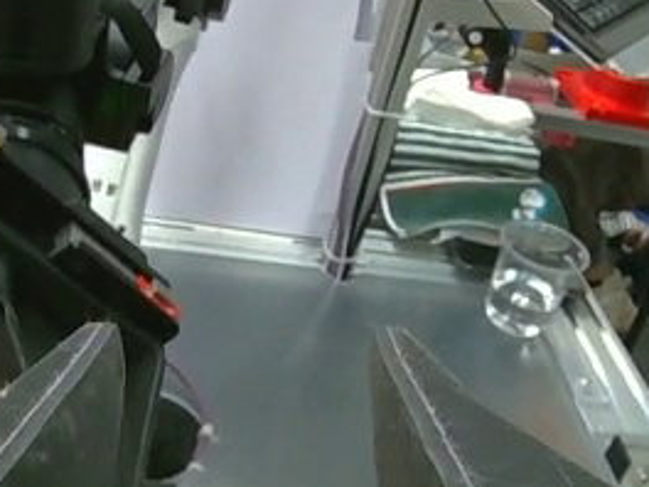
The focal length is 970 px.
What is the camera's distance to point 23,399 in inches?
4.32

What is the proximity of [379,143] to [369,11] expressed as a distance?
13.3 cm

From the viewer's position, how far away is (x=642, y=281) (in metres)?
2.091

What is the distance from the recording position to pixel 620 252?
8.335ft

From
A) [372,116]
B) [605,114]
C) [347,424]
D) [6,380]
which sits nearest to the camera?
[6,380]

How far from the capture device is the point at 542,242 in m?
0.969

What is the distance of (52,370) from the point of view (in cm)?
12.1

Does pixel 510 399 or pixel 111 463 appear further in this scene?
pixel 510 399

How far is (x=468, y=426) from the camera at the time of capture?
0.333 ft

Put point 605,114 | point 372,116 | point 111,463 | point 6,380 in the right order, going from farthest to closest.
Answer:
point 605,114, point 372,116, point 6,380, point 111,463

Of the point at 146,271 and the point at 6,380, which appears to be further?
the point at 146,271

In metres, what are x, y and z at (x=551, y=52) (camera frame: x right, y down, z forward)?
(0.369, -0.311, 1.575)

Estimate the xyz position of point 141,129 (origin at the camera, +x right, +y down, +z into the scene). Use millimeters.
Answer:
(-80, -50, 418)

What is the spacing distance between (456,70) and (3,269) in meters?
1.210

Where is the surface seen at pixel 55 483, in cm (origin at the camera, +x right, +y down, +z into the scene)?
(-2.9, 2.6, 10.2)

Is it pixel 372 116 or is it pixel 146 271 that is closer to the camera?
pixel 146 271

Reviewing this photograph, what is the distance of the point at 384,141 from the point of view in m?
0.925

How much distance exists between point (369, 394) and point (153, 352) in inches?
22.11

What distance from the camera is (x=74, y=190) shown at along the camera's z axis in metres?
0.312

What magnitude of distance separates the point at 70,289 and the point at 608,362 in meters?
0.785

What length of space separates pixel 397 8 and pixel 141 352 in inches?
24.29

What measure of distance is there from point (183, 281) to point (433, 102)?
0.424 metres

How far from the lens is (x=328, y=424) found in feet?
2.657
